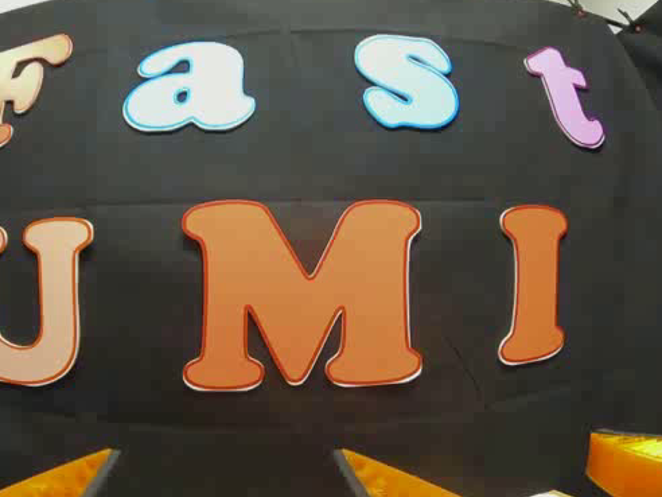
1. Between the spot at (565, 200) and the spot at (139, 92), which is nearer the lens?
The spot at (139, 92).
2. The spot at (324, 73) or the spot at (27, 210), farther from camera?
The spot at (324, 73).
3. Camera-to-spot at (304, 323) range? Round it.
Roughly 64 centimeters.
4. Estimate the camera's range to the spot at (207, 104). Round it.
Roughly 66 centimeters.
5. What depth would a depth sensor at the camera report for the spot at (174, 155)? Round it.
Roughly 63 centimeters.
6. I'm wondering how far the spot at (324, 73) is from the spot at (27, 210). Round it.
Roughly 58 centimeters.
7. The spot at (139, 92) from the spot at (304, 323), distance? Round it.
Roughly 51 centimeters.
